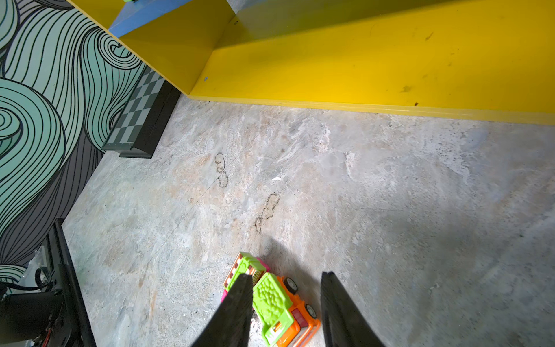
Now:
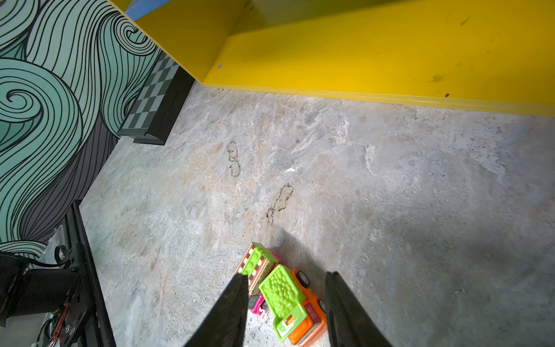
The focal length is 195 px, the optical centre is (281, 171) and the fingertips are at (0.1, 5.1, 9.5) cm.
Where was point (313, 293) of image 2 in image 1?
[300, 298]
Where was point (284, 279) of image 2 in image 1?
[272, 286]
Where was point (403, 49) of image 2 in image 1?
[376, 62]
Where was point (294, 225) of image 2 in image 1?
[281, 232]
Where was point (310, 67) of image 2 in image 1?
[293, 79]
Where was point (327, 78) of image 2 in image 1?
[309, 90]
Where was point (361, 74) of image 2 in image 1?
[339, 85]
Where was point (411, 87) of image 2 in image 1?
[385, 97]
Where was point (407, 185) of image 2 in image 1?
[384, 188]
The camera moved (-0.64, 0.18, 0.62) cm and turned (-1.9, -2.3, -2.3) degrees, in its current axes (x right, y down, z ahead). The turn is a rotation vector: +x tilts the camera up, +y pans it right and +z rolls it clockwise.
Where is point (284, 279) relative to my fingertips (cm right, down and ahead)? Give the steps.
Match in image 1: (272, 286)
Lens distortion: small
Corrected for the turn = (272, 286) rotated by (1.9, 2.3, 2.3) degrees = (276, 277)
Shift in x = 276 - 284 = -8 px, too small to triangulate
Estimated depth ≈ 14.3 cm
Right of the camera ≈ 0.2 cm
Down from the camera ≈ 7.4 cm
From the fingertips = (right, down, depth) - fingertips = (0.2, 7.4, 14.3) - (0.1, 5.1, 9.5) = (0.1, 2.3, 4.8) cm
Would the fingertips close on that exact spot? no
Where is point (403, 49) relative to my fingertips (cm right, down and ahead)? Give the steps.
Match in image 1: (376, 62)
Lens distortion: small, but non-square pixels can throw off triangulation
Estimated depth ≈ 17.4 cm
Right of the camera ≈ 10.9 cm
Down from the camera ≈ -10.1 cm
From the fingertips = (right, down, depth) - fingertips = (10.9, -10.1, 17.4) - (0.1, 5.1, 9.5) = (10.8, -15.2, 7.9) cm
Would the fingertips close on that exact spot? no
